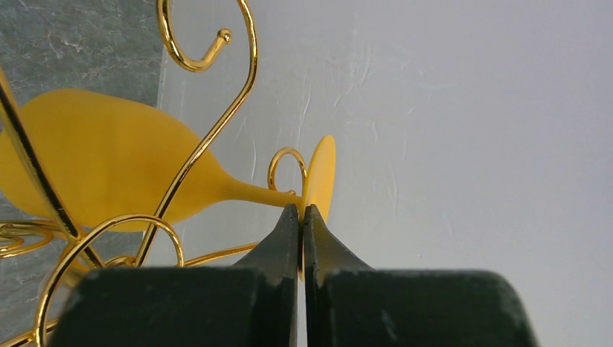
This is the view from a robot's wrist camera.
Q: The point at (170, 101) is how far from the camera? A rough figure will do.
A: Approximately 21 inches.
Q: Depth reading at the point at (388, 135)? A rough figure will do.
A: Its depth is about 16 inches.
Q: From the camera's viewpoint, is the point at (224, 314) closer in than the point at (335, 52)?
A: Yes
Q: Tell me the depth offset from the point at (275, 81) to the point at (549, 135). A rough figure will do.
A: Just about -5 inches.
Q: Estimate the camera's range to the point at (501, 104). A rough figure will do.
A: 14 inches or so.
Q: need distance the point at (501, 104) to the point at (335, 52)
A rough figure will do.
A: 9 inches or so.
